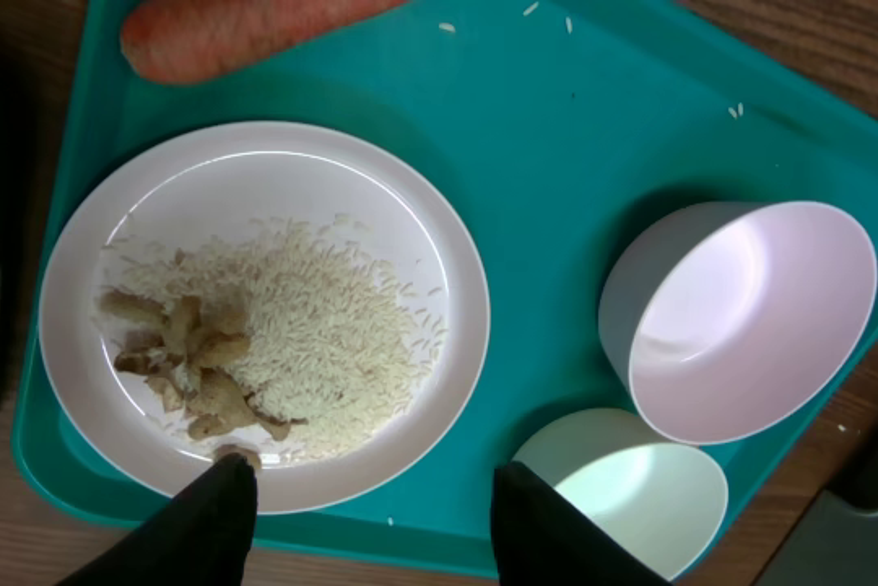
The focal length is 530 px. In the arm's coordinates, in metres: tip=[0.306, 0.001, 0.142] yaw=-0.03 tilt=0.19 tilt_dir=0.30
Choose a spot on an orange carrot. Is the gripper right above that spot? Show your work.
Orange carrot: pixel (191, 39)
Where the gripper would land: (314, 246)
Error right in the picture ≈ -0.038 m
Error up in the picture ≈ 0.078 m
Picture right, in the arm's axes = (cos(yaw), sin(yaw)) = (cos(-0.03), sin(-0.03)) = (1.000, -0.030)
Picture up, in the arm's axes = (-sin(yaw), cos(yaw)) = (0.030, 1.000)
Move = error right · picture right + error up · picture up = -0.038 · (1.000, -0.030) + 0.078 · (0.030, 1.000) = (-0.036, 0.079) m
New position = tip + move = (0.306, 0.001) + (-0.036, 0.079) = (0.270, 0.080) m
Distance to move = √((-0.036)² + 0.079²) = 0.087 m
Lined up (within 0.02 m)? 0.087 ≥ 0.02, so no
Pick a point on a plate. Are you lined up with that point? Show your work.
Plate: pixel (246, 176)
Where the gripper would land: (314, 246)
Error right in the picture ≈ -0.026 m
Error up in the picture ≈ 0.030 m
Picture right, in the arm's axes = (cos(yaw), sin(yaw)) = (cos(-0.03), sin(-0.03)) = (1.000, -0.030)
Picture up, in the arm's axes = (-sin(yaw), cos(yaw)) = (0.030, 1.000)
Move = error right · picture right + error up · picture up = -0.026 · (1.000, -0.030) + 0.030 · (0.030, 1.000) = (-0.025, 0.031) m
New position = tip + move = (0.306, 0.001) + (-0.025, 0.031) = (0.281, 0.032) m
Distance to move = √((-0.025)² + 0.031²) = 0.040 m
Lined up (within 0.02 m)? 0.040 ≥ 0.02, so no
